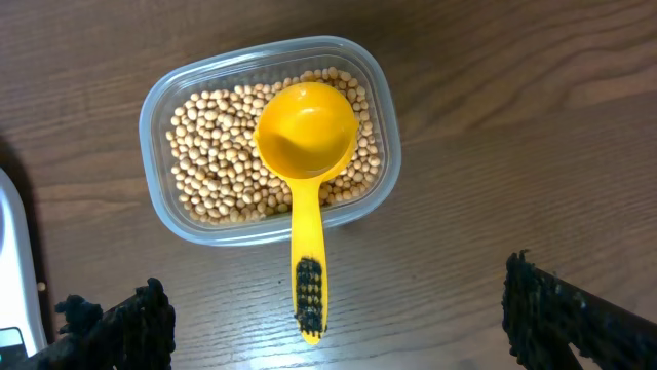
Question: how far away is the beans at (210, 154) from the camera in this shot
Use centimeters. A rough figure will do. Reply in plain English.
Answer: From the viewpoint of this photo, the beans at (210, 154) is 23 centimeters away.

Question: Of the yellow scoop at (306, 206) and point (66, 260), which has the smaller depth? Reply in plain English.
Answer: The yellow scoop at (306, 206) and point (66, 260) differ in depth, and the closer of them is the yellow scoop at (306, 206).

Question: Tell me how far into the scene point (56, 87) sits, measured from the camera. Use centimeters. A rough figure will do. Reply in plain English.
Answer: Measured from the camera, point (56, 87) is 29 centimeters away.

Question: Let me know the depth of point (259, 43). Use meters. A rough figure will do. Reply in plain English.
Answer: From the viewpoint of this photo, point (259, 43) is 0.28 meters away.

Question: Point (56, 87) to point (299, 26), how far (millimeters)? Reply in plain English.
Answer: The Euclidean distance from point (56, 87) to point (299, 26) measures 220 millimeters.

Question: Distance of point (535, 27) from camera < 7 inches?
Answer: no

